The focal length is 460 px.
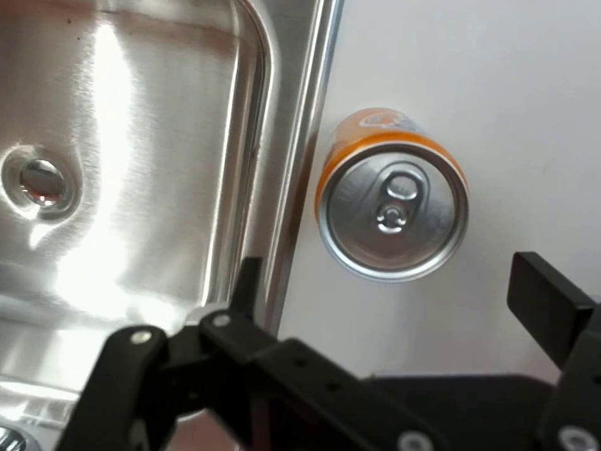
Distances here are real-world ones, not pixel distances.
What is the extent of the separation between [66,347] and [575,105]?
17.20 inches

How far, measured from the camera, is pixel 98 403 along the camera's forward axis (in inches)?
3.40

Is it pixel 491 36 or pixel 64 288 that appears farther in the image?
pixel 64 288

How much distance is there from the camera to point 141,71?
0.363 metres

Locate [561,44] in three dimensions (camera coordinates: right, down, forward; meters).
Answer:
(0.133, -0.092, 0.232)

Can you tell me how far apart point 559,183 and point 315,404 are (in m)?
0.234

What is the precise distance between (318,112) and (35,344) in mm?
339

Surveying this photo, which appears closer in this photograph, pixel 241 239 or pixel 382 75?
pixel 382 75

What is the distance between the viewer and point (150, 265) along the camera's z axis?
42.3cm

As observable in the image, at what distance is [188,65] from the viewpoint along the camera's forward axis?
0.351 meters

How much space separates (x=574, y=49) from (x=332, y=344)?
221 mm

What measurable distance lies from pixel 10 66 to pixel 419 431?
1.430ft

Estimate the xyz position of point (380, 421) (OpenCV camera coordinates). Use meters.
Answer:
(0.013, 0.032, 0.074)

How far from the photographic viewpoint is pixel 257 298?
131 millimetres

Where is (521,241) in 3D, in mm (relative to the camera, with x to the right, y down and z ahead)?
(130, 9, 270)

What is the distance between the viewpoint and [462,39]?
23.6cm

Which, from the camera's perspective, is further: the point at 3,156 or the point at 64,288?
the point at 64,288

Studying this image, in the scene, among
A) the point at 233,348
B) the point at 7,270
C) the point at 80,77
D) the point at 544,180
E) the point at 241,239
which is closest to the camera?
the point at 233,348

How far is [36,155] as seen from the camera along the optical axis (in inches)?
16.10

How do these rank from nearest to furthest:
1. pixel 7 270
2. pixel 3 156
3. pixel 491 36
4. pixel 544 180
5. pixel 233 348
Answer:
pixel 233 348
pixel 491 36
pixel 544 180
pixel 3 156
pixel 7 270

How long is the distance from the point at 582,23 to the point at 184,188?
297 mm

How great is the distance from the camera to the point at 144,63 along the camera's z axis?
1.181 ft

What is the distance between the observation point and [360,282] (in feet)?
0.951
